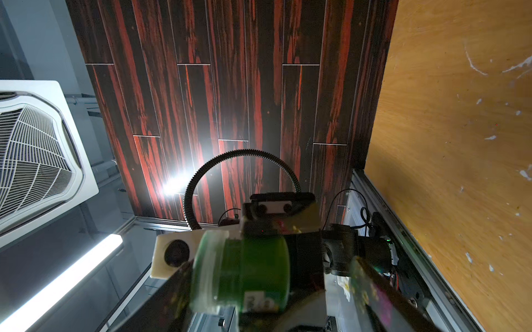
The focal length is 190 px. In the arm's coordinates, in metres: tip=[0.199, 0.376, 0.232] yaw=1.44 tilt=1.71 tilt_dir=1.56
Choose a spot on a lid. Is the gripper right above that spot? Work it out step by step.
Lid: pixel (207, 267)
Spot straight below the gripper: right of the picture
Error right in the picture ≈ -0.014 m
Error up in the picture ≈ -0.019 m
Picture right, in the arm's axes = (cos(yaw), sin(yaw)) = (cos(1.44), sin(1.44)) = (0.130, 0.991)
Picture up, in the arm's axes = (-sin(yaw), cos(yaw)) = (-0.991, 0.130)
Move = error right · picture right + error up · picture up = -0.014 · (0.130, 0.991) + (-0.019) · (-0.991, 0.130) = (0.017, -0.016) m
Target = tip + move = (0.199, 0.376) + (0.017, -0.016) = (0.216, 0.360) m
Length of the move = √(0.017² + (-0.016)²) = 0.023 m
Lined up (within 0.02 m)? 0.023 ≥ 0.02, so no
